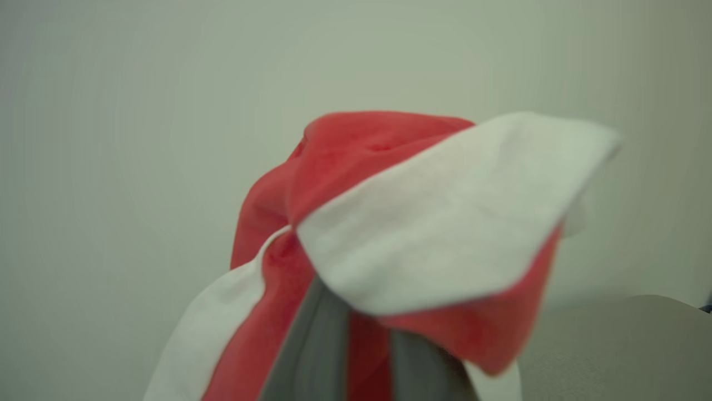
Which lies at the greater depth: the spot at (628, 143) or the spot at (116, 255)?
the spot at (628, 143)
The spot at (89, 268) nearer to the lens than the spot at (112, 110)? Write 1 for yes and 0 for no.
0
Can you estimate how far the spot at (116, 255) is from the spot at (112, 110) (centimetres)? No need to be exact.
23 centimeters
